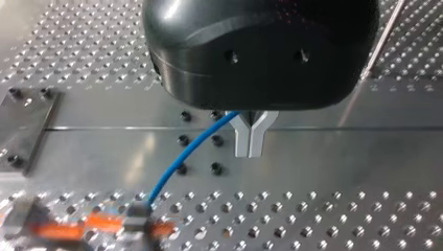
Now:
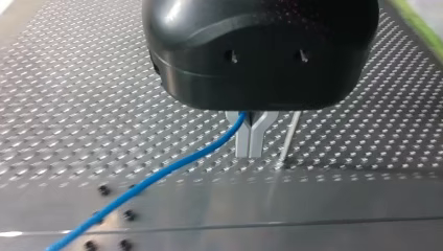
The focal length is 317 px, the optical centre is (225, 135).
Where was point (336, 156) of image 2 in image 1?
[425, 68]
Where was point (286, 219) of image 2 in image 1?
[376, 124]
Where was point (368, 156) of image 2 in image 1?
out of view
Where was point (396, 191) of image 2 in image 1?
out of view
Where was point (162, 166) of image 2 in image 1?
hidden
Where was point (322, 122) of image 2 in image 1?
[406, 36]
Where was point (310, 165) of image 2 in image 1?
[397, 76]
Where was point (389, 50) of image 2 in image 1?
out of view
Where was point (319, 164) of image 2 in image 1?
[407, 76]
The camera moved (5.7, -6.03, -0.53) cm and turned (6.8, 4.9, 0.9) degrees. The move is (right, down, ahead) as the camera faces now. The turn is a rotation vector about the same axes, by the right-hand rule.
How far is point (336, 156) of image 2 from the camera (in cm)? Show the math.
In image 1: (425, 68)
Lens distortion: small
Without the rotation = (425, 68) rotated by (-6.8, -4.9, -0.9) degrees = (385, 106)
Shift in y = 106 - 156 = -50 px
Pixels from centre = 106 - 135 = -29 px
Depth = (focal length * move down - pixels from centre * move ahead) / shift = (317 * (-6.03) - (-29) * (-0.53)) / (-50) = (-1911.51 - 15.37) / (-50) = -1926.88 / (-50) = 38.5 cm
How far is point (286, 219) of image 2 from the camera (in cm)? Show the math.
In image 1: (376, 124)
Lens distortion: small
Without the rotation = (376, 124) rotated by (-6.8, -4.9, -0.9) degrees = (344, 159)
Shift in y = 159 - 219 = -60 px
Pixels from centre = 159 - 135 = 24 px
Depth = (focal length * move down - pixels from centre * move ahead) / shift = (317 * (-6.03) - 24 * (-0.53)) / (-60) = (-1911.51 - (-12.72)) / (-60) = -1898.79 / (-60) = 31.6 cm
